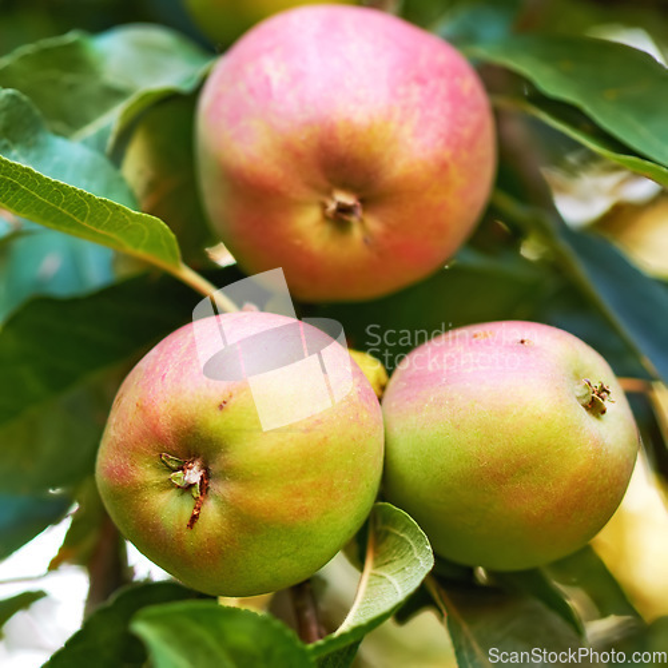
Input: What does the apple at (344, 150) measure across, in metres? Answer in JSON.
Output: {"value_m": 0.080}
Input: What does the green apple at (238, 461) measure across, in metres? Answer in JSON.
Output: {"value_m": 0.065}
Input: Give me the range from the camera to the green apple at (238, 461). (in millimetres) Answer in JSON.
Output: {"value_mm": 303}
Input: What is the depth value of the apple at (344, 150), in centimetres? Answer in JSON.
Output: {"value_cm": 35.9}
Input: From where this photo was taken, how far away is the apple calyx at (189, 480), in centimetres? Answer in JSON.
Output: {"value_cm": 30.5}
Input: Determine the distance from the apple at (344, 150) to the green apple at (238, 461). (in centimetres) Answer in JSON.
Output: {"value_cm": 9.8}
